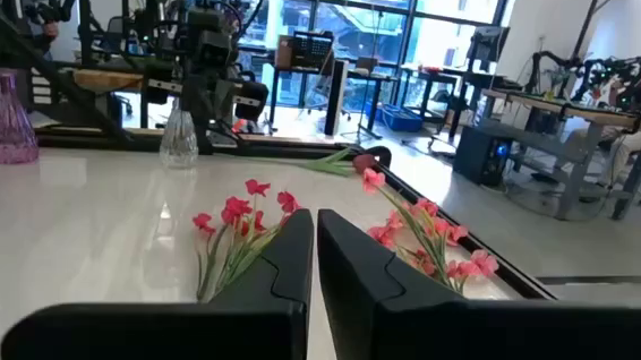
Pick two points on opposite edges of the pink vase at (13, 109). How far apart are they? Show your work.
True size ≈ 14.7 cm
Opposite edges: (13, 69), (13, 163)
Size in pixels = 163 - 69 = 94 px
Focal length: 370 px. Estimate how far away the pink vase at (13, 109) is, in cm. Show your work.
Distance from the camera = focal length · true size / size in pixels = 370 · 14.7 / 94 = 57.9 cm
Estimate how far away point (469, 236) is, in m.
0.497
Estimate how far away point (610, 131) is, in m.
2.667
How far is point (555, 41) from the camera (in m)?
3.673
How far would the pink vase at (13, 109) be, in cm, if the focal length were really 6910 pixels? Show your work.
Distance from the camera = focal length · true size / size in pixels = 6910 · 14.7 / 94 = 1080.6 cm
